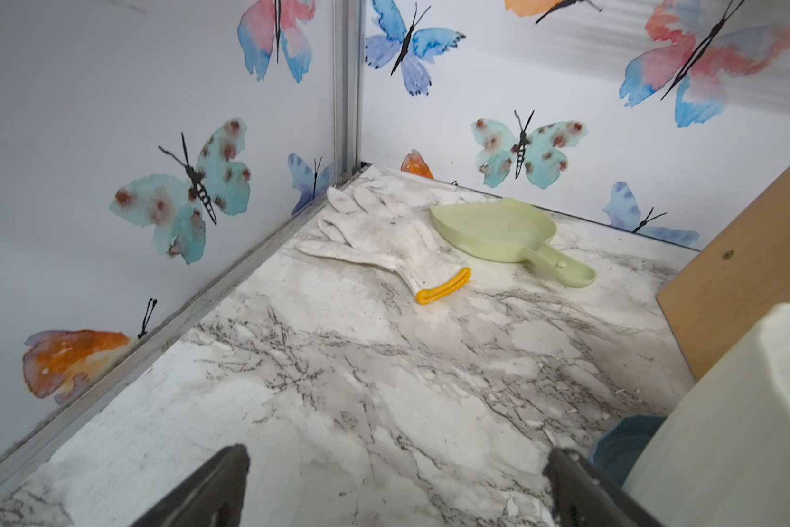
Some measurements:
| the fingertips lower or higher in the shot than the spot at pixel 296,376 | lower |
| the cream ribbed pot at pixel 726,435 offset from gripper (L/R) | right 4.6 in |
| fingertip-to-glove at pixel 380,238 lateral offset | left 0.7 in |
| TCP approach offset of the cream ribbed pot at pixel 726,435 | 0.6 in |
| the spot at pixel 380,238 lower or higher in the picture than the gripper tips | higher |
